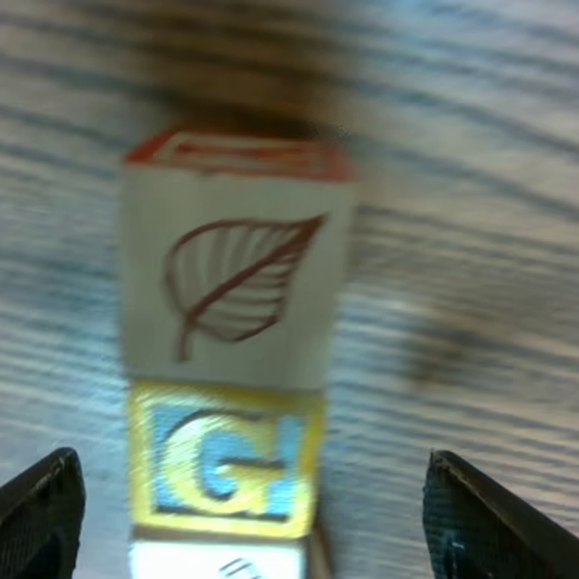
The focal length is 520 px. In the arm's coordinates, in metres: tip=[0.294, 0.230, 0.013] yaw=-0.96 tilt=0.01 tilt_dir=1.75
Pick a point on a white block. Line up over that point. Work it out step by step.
White block: pixel (221, 555)
Where the gripper would land: (250, 478)
Error right in the picture: about -0.004 m
Error up in the picture: about -0.008 m
Picture right, in the arm's axes = (cos(yaw), sin(yaw)) = (cos(-0.96), sin(-0.96)) = (0.574, -0.819)
Picture up, in the arm's axes = (-sin(yaw), cos(yaw)) = (0.819, 0.574)
Move = error right * picture right + error up * picture up = -0.004 * (0.574, -0.819) + (-0.008) * (0.819, 0.574) = (-0.009, -0.001) m
Goal = tip + move = (0.294, 0.230) + (-0.009, -0.001) = (0.285, 0.229) m
Length of the move = sqrt((-0.009)^2 + (-0.001)^2) = 0.009 m
Already lined up (within 0.02 m)? 0.009 < 0.02, so yes
